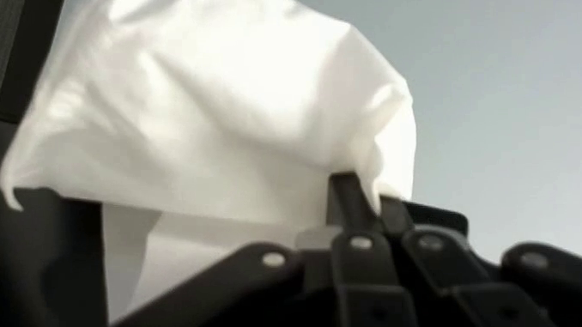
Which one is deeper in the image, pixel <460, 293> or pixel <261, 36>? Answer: pixel <261, 36>
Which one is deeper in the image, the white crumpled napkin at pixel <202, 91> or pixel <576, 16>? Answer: pixel <576, 16>
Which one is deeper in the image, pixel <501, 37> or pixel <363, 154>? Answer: pixel <501, 37>
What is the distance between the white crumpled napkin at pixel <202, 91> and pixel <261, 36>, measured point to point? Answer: ~22mm
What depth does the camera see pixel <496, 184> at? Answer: ~1406mm
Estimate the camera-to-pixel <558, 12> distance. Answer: ~1315mm
